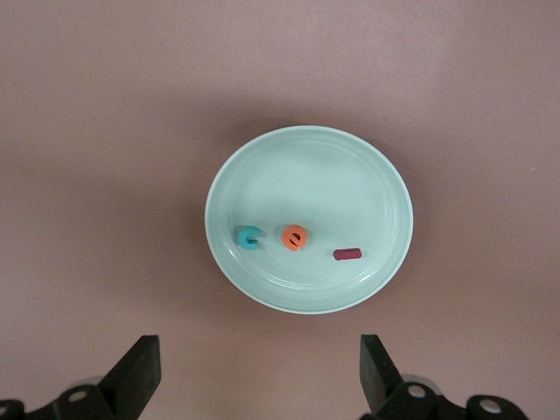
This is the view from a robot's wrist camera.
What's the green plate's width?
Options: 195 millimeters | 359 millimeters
195 millimeters

